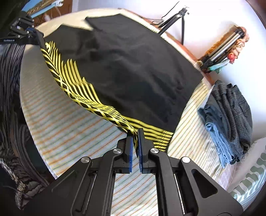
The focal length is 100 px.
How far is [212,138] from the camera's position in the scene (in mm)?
205

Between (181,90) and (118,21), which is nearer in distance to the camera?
(181,90)

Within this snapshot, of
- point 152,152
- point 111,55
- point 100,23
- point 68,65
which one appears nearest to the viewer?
point 152,152

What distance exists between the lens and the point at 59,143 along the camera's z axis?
4.63 inches

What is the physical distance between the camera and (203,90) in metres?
0.278

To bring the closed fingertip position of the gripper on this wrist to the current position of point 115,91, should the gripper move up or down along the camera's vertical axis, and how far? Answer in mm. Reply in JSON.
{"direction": "up", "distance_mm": 62}

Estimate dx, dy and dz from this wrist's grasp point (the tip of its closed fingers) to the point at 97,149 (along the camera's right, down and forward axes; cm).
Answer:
(-5.6, 2.9, 0.6)

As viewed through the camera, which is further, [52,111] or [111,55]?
[111,55]

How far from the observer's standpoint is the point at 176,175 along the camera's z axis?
6.0 centimetres

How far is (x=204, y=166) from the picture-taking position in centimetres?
16.6

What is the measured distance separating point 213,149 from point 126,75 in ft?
0.971

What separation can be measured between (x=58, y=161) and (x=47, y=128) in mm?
56

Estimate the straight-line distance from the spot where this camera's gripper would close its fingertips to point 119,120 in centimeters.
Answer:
2.9

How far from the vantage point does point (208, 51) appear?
319 mm

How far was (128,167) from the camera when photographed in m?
0.064

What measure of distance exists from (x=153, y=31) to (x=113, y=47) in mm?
252

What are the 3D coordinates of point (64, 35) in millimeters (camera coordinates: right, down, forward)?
(-209, -211, 200)

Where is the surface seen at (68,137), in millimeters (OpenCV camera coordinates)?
(-100, 50, 127)

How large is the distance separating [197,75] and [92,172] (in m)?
0.365

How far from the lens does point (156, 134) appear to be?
16.7 cm

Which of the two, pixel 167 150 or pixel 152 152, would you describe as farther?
pixel 167 150

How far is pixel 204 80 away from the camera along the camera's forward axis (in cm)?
32.1

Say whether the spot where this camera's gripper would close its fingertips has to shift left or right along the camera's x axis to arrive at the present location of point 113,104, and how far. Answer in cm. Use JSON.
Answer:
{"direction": "left", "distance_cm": 3.4}

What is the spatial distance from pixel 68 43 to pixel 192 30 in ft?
1.693

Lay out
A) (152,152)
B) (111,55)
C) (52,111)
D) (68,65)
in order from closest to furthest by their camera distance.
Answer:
(152,152) → (52,111) → (68,65) → (111,55)

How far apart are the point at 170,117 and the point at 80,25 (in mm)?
412
